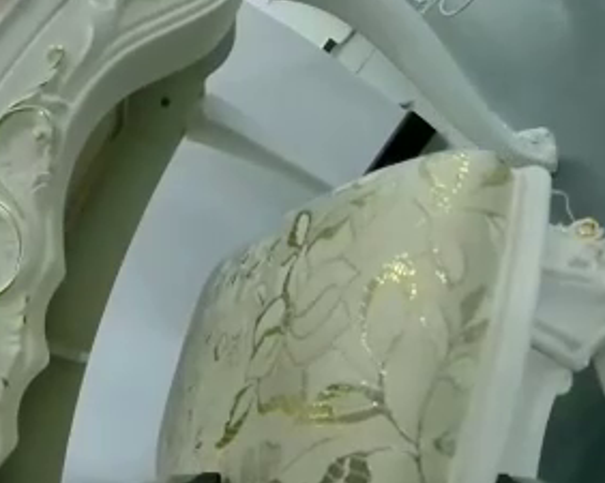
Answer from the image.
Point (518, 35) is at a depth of 734 millimetres.
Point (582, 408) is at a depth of 270 millimetres.
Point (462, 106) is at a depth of 429 millimetres.
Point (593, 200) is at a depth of 386 millimetres.
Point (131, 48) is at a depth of 195 millimetres.
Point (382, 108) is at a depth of 889 millimetres.
